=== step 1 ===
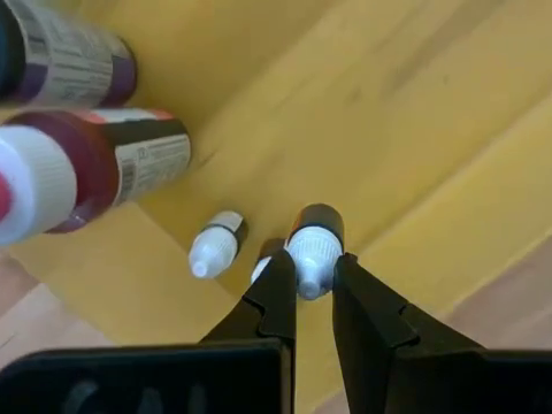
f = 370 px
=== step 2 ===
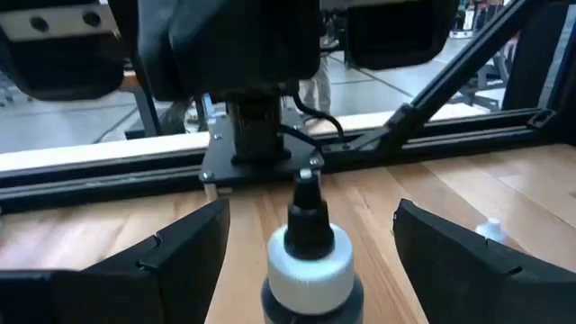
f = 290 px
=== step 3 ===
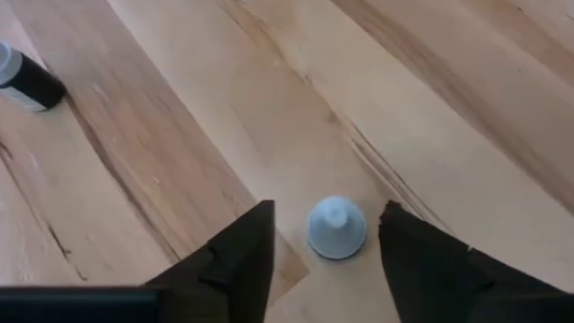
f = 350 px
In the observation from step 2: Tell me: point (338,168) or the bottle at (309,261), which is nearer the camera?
The bottle at (309,261)
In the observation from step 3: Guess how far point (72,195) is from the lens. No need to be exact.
0.16 metres
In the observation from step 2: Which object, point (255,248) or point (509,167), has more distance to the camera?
Point (509,167)
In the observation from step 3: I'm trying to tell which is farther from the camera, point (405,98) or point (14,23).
Point (14,23)
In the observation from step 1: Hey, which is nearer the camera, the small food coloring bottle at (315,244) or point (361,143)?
The small food coloring bottle at (315,244)
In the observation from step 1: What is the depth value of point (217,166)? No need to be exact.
0.18 metres
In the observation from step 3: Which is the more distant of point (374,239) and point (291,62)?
Point (291,62)
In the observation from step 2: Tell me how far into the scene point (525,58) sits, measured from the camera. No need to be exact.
1.46 metres
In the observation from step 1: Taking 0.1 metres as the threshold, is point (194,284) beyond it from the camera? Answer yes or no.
Yes
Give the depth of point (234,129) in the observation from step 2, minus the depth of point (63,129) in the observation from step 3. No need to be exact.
0.14 metres
